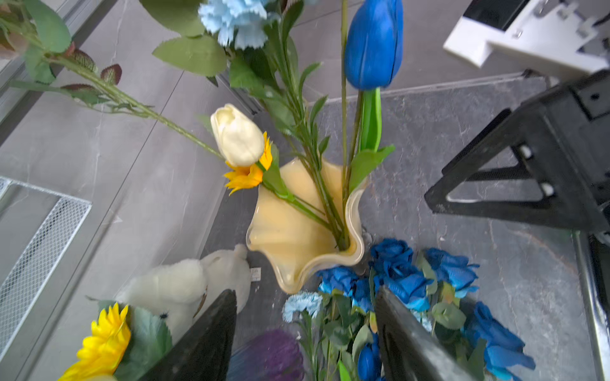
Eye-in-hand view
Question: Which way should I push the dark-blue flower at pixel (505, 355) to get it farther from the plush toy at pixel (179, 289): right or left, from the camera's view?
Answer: right

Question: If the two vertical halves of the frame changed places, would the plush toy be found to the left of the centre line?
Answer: no

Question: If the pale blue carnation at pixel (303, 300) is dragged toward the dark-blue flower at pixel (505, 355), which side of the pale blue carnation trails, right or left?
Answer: left

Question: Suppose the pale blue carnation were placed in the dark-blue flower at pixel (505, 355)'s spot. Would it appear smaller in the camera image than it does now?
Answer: no

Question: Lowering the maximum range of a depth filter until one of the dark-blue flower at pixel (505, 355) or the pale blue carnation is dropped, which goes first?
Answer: the pale blue carnation

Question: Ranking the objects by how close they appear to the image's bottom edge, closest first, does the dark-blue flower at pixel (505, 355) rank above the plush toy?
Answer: yes

